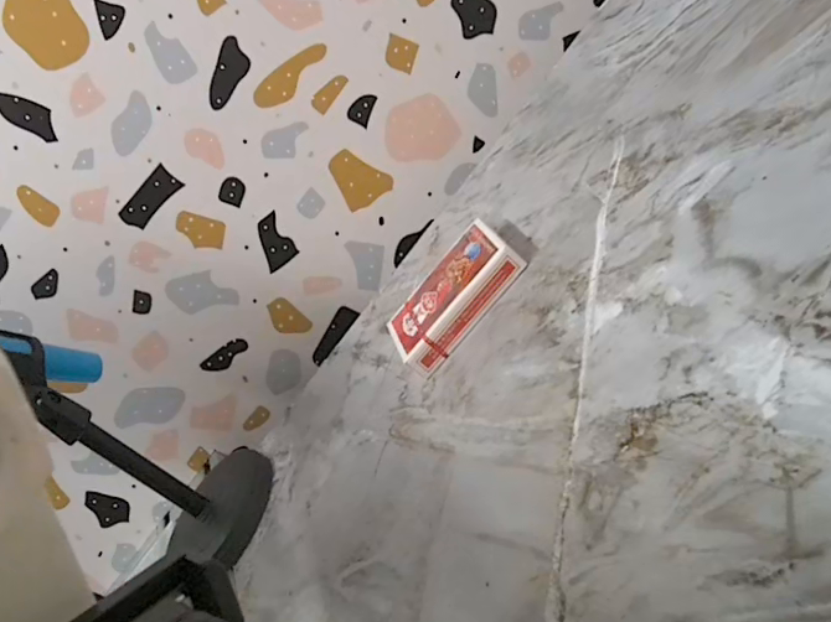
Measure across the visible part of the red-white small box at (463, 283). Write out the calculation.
Physical span ≈ 8.9 cm
Opposite edges: (402, 356), (502, 238)
Span in the image = √((502 − 402)² + (356 − 238)²) = 155 px
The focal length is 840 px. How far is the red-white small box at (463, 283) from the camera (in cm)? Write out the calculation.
Distance from the camera = focal length × physical span ÷ span in the image = 840 × 8.9 ÷ 155 = 48.2 cm
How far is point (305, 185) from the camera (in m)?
0.681
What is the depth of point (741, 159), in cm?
39.0
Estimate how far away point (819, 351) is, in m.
0.298
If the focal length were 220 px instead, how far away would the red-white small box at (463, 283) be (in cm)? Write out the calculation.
Distance from the camera = focal length × physical span ÷ span in the image = 220 × 8.9 ÷ 155 = 12.6 cm
